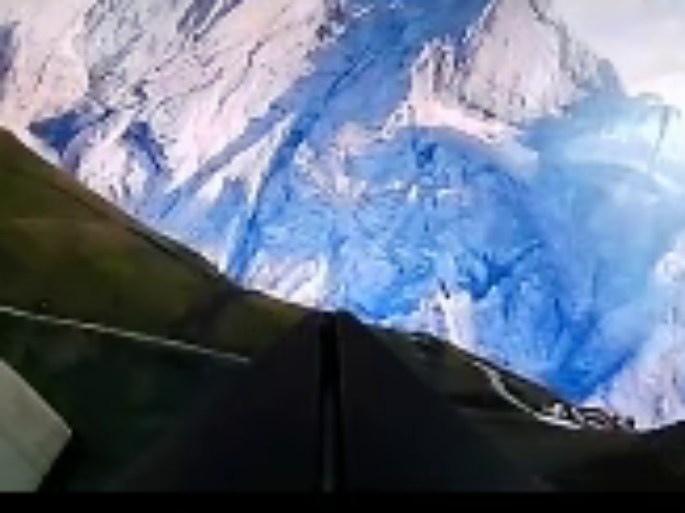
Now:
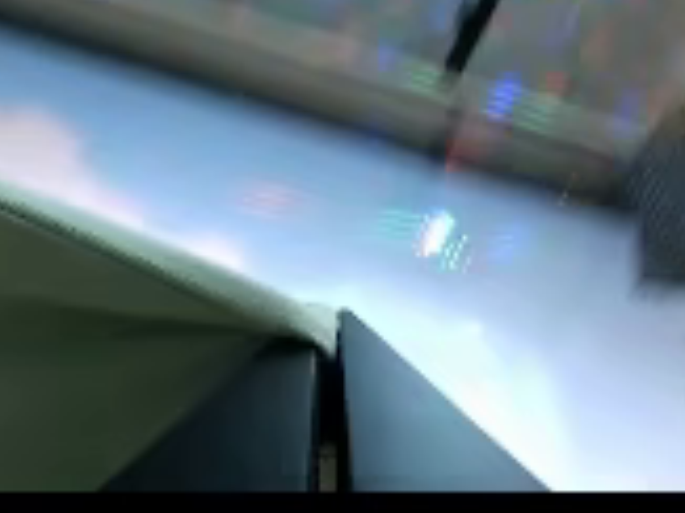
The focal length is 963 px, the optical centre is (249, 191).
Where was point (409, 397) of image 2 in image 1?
on the gripper
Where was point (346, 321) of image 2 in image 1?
on the gripper
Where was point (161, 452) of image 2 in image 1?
on the gripper
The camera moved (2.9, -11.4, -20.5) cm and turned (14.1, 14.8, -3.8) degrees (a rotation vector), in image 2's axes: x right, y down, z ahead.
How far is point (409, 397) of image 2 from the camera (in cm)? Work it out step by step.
Match in image 1: it moves with the camera, so can't triangulate
Depth by eye ≈ 12.7 cm
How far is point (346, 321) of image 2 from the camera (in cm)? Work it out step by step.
Match in image 1: it moves with the camera, so can't triangulate
Depth by eye ≈ 16.2 cm
